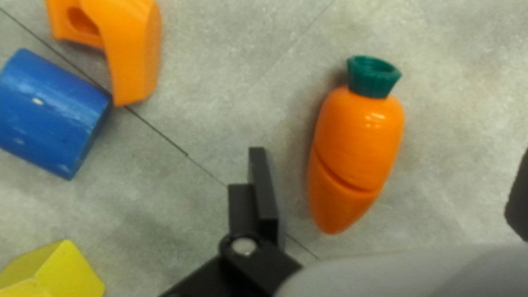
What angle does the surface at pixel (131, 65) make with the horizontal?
26°
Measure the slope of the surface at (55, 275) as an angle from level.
75°
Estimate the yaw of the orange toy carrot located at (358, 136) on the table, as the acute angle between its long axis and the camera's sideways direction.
78°
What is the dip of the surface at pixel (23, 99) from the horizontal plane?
18°
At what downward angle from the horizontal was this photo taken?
63°
